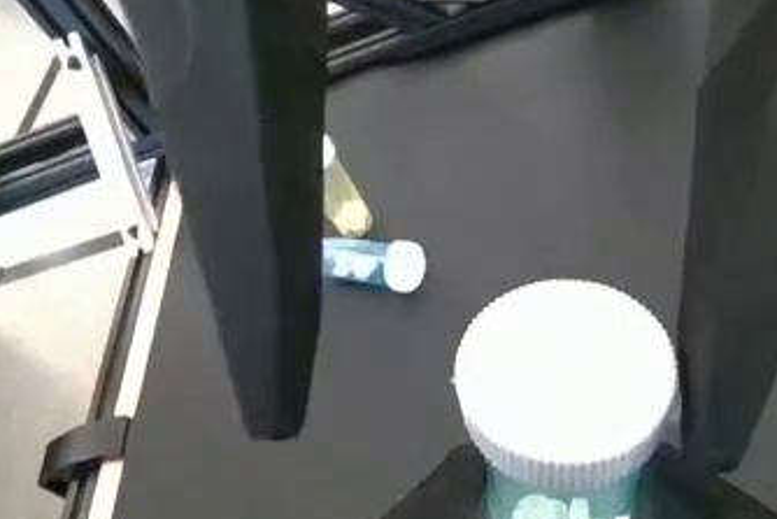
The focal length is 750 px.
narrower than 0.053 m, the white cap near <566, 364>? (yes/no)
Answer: yes
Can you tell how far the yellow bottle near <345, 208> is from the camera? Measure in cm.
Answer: 44 cm
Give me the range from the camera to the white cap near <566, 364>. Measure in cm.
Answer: 10 cm
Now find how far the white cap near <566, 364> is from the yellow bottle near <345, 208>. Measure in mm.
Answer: 368 mm
